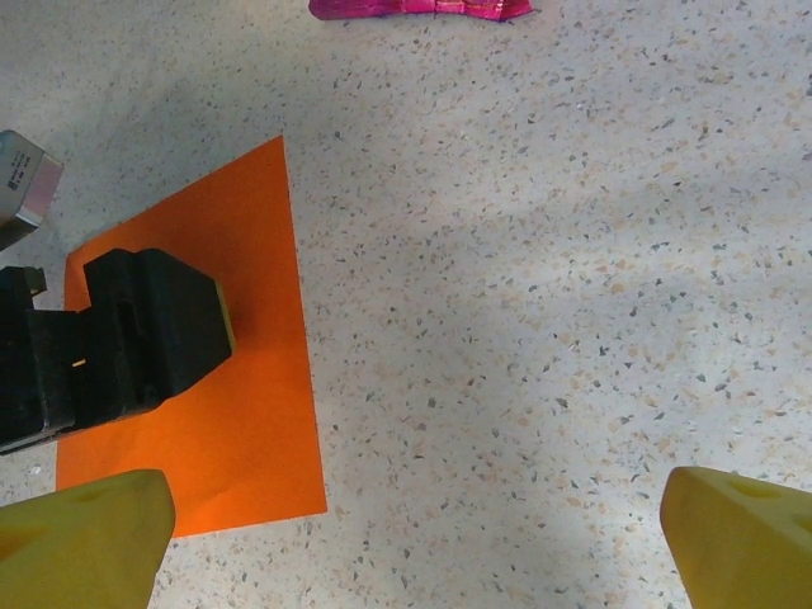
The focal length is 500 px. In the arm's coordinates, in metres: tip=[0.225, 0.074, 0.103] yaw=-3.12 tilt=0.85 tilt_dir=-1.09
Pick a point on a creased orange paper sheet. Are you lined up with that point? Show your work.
Creased orange paper sheet: at (232, 443)
Going straight down, the gripper lands at: (534, 473)
Offset right in the image: about -0.144 m
Offset up in the image: about 0.011 m
Image right, in the arm's axes = (cos(yaw), sin(yaw)) = (cos(-3.12), sin(-3.12)) = (-1.000, -0.022)
Image up, in the arm's axes = (-sin(yaw), cos(yaw)) = (0.022, -1.000)
Move = offset right * image right + offset up * image up = -0.144 * (-1.000, -0.022) + 0.011 * (0.022, -1.000) = (0.144, -0.008) m
New position = tip + move = (0.225, 0.074) + (0.144, -0.008) = (0.369, 0.066) m
Length of the move = sqrt(0.144^2 + (-0.008)^2) = 0.144 m
Lined up (within 0.02 m)? 0.144 >= 0.02, so no
